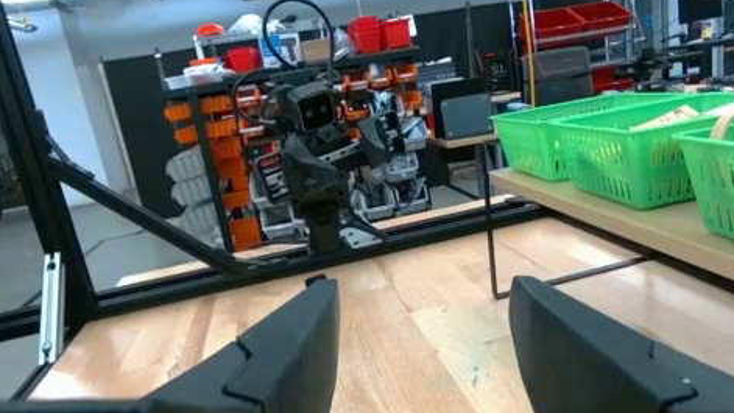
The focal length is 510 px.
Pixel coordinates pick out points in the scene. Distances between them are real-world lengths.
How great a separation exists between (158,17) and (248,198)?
317.7 cm

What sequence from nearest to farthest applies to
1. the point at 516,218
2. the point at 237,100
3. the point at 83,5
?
the point at 516,218
the point at 237,100
the point at 83,5

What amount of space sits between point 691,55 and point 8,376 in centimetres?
448.0

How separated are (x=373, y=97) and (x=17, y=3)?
160.31 inches

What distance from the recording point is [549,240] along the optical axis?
2.388ft

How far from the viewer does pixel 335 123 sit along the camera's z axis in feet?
2.06

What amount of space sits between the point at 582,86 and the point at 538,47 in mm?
494

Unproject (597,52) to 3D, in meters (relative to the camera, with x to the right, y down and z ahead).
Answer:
(1.679, -1.123, 3.615)

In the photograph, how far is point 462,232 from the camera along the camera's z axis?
802mm

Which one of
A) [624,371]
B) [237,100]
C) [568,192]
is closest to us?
[624,371]

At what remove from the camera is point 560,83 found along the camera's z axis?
325.4 cm

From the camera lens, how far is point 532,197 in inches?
17.82

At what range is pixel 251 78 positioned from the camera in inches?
88.49

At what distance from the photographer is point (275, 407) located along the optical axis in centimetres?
6.1

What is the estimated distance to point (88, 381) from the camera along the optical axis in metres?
0.55

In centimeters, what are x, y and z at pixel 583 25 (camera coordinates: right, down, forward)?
(151.0, -126.0, 346.3)

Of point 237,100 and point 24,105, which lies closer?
point 24,105

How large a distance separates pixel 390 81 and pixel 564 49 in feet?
5.34

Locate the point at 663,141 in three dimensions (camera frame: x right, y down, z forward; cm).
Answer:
(19.3, -4.3, 32.2)

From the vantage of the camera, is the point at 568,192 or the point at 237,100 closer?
the point at 568,192

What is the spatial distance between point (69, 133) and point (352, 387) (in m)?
5.21

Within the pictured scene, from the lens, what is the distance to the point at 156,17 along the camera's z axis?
15.680 feet

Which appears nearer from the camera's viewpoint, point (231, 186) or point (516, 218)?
point (516, 218)
